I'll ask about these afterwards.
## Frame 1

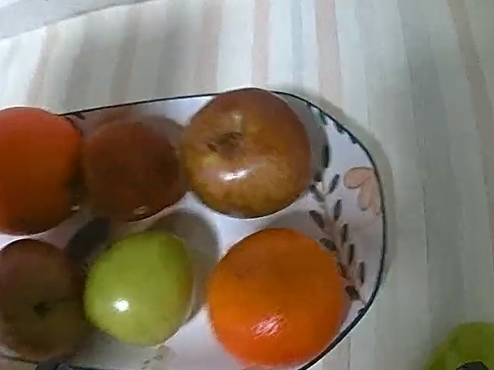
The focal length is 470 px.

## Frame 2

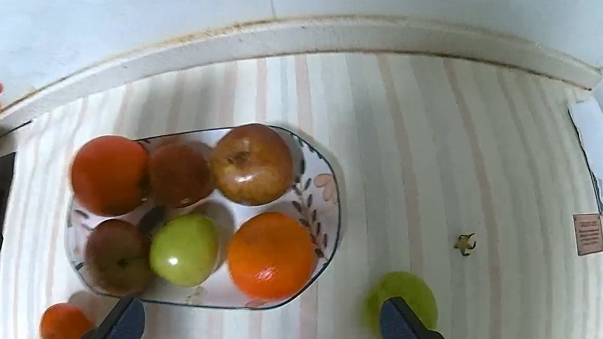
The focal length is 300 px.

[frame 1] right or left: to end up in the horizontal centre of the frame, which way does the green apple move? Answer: right
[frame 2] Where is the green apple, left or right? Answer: left
